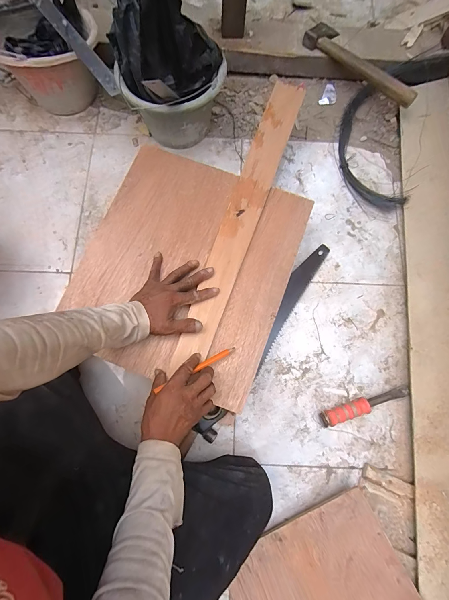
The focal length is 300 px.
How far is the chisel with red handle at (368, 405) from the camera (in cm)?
62.5
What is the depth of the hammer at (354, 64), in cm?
78.2
